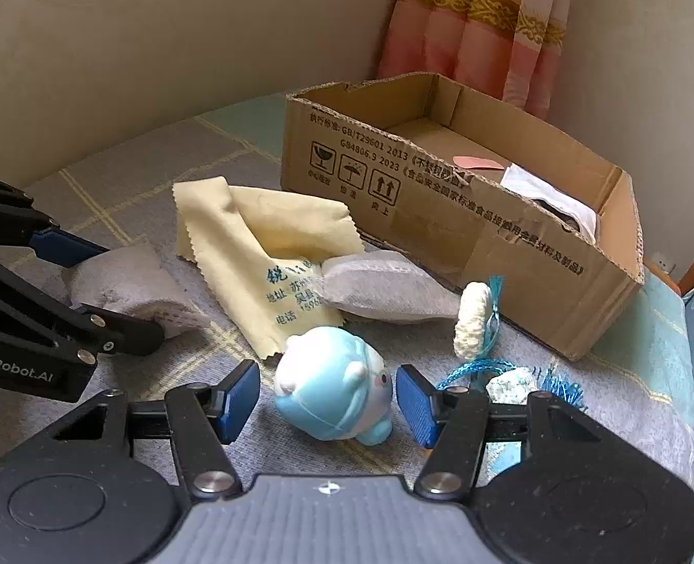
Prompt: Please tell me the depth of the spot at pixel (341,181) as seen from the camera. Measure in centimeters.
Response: It's 25 centimeters away.

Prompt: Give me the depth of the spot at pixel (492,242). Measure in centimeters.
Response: Maybe 21 centimeters.

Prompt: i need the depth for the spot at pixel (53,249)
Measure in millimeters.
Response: It's 156 millimeters away.

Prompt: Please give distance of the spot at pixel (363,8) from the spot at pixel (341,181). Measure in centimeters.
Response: Just about 50 centimeters.

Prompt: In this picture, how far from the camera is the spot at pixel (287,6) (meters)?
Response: Maybe 0.41 meters.

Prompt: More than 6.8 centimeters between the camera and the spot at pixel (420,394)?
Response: Yes.

